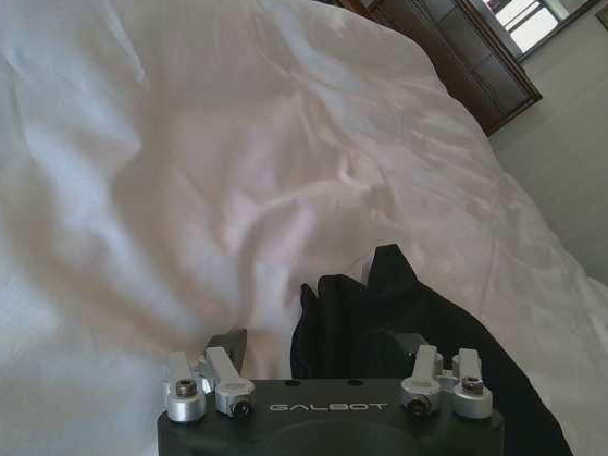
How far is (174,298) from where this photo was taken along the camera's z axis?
0.612 feet

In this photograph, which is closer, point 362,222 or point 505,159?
point 362,222

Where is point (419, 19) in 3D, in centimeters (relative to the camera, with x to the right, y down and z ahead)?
(70.4, -127.5, 267.8)

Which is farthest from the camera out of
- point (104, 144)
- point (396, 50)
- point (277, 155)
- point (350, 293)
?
point (396, 50)

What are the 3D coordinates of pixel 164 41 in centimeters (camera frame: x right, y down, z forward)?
(-8.4, -11.2, 26.0)

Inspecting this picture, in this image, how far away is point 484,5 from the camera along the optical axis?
2883mm

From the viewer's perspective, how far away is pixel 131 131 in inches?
8.40

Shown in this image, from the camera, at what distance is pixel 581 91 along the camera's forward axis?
9.412ft

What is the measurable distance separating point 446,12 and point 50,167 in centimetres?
290.5

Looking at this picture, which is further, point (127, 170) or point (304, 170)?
point (304, 170)

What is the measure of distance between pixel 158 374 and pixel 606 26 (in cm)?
344.0

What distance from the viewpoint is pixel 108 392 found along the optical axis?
14.3 cm

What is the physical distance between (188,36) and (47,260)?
18.9cm

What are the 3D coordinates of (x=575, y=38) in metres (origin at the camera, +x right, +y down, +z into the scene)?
(1.721, -1.197, 2.792)

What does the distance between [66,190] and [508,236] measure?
734 millimetres

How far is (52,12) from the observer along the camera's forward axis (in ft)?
0.650

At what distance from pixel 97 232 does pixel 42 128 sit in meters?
0.050

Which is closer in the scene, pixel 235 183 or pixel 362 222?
pixel 235 183

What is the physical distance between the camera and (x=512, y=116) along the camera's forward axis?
2.670 m

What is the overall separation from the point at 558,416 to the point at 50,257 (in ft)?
1.615

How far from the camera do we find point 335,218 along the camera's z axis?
0.318m

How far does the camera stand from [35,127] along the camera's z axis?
17.8 cm

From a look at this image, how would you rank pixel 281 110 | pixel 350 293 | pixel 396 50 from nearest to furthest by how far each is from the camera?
pixel 350 293, pixel 281 110, pixel 396 50
